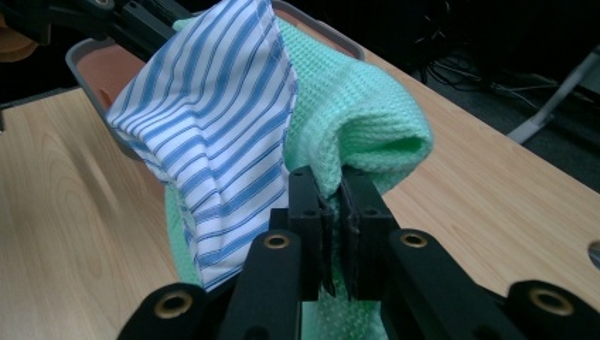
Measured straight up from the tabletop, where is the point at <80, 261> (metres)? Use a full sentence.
The point at <80, 261> is 0.000 meters above the tabletop.

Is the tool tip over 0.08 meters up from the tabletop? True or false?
true

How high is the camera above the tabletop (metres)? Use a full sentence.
The lens's height over the tabletop is 0.266 meters.

